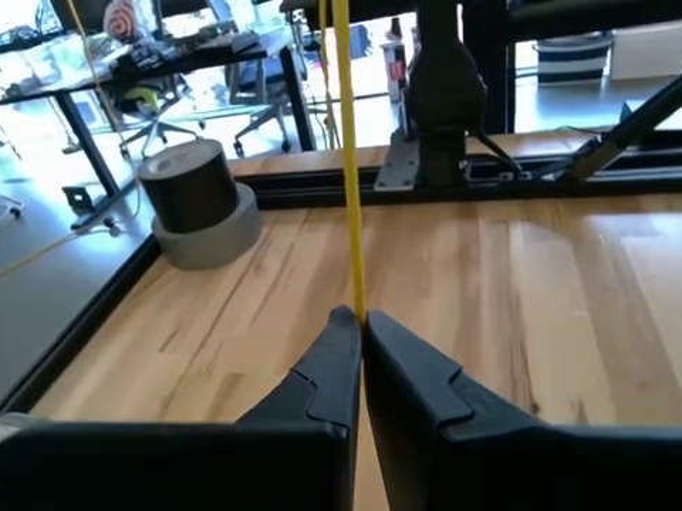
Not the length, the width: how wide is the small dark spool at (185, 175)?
Approximately 0.099 m
